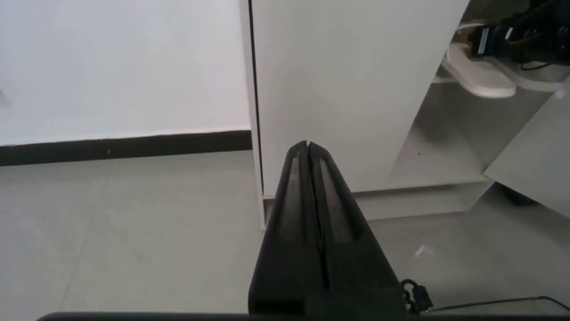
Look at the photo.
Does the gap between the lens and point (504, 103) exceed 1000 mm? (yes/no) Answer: no
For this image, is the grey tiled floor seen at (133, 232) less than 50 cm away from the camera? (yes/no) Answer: no
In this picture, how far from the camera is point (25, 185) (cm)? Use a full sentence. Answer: Point (25, 185) lies at roughly 78.4 cm from the camera.
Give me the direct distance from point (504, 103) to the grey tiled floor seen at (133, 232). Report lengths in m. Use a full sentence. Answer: The vector from point (504, 103) to the grey tiled floor seen at (133, 232) has a length of 0.899 m.
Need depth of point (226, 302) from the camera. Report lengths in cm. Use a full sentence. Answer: From the viewpoint of this photo, point (226, 302) is 62.1 cm away.
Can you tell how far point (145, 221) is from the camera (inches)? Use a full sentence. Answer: Point (145, 221) is at a depth of 28.7 in.
